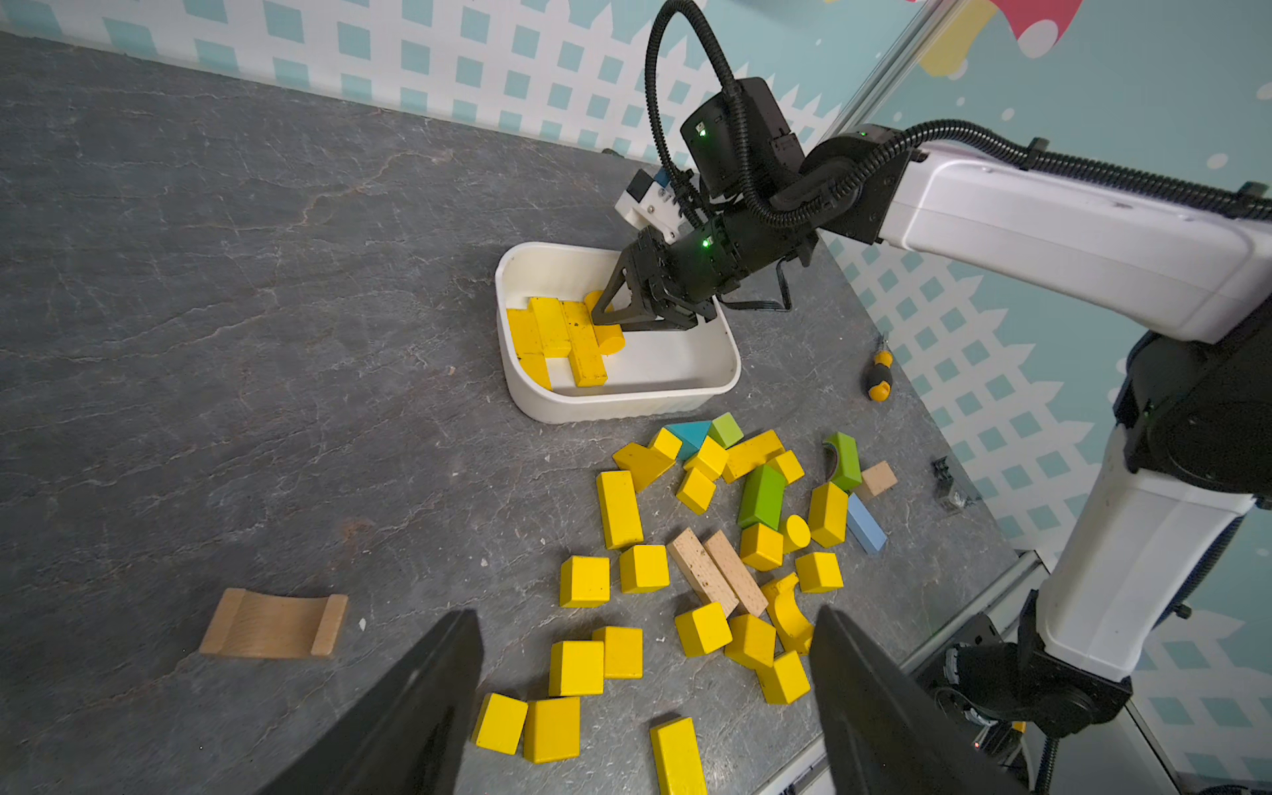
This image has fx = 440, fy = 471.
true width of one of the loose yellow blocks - 37 millimeters
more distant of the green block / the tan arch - the green block
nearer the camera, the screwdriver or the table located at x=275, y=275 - the table
